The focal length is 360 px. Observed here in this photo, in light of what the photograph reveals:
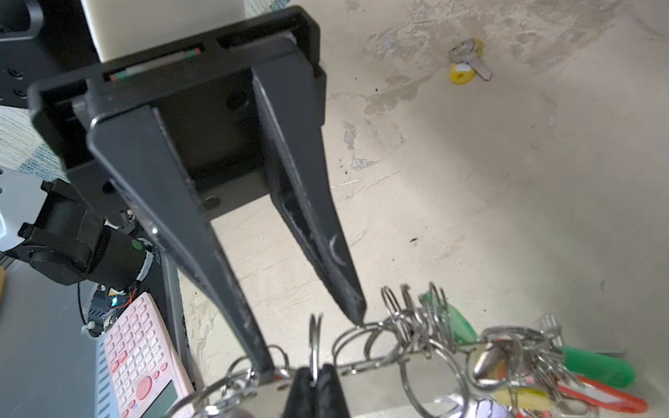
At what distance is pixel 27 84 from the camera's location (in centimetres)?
16.6

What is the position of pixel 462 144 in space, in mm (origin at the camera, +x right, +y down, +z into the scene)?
(107, -52, 309)

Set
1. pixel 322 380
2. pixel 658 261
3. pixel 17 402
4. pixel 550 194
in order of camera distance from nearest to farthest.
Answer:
pixel 322 380 → pixel 658 261 → pixel 550 194 → pixel 17 402

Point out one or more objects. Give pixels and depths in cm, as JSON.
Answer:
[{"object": "desk", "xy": [639, 200], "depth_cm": 23.4}]

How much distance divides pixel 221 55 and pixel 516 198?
0.233 m

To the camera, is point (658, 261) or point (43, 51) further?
point (658, 261)

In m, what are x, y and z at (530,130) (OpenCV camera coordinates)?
(0.150, -0.057, 0.286)

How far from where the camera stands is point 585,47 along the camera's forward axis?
0.954 ft

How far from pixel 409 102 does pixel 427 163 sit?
7.3 centimetres

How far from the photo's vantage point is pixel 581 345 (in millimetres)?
221

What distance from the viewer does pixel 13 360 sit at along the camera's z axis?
52.7 centimetres

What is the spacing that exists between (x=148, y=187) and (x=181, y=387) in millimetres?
294

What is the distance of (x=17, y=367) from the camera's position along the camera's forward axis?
513mm

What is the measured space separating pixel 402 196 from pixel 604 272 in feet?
0.472

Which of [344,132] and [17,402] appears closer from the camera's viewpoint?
[344,132]

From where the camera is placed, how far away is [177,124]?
0.116 meters

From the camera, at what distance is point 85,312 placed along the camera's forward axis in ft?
1.593

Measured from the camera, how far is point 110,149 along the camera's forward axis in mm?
97
